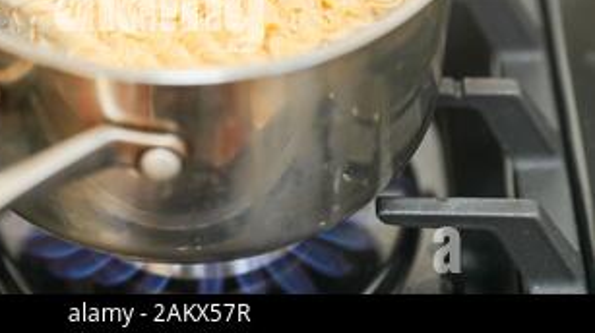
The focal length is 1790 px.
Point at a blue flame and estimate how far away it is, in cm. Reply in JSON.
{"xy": [250, 283], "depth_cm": 55.4}
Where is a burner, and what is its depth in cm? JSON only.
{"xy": [260, 273], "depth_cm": 55.7}
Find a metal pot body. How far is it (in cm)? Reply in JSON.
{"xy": [229, 146], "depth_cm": 48.5}
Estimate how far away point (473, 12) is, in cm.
61.3
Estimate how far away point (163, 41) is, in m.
0.54
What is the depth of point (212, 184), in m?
0.49
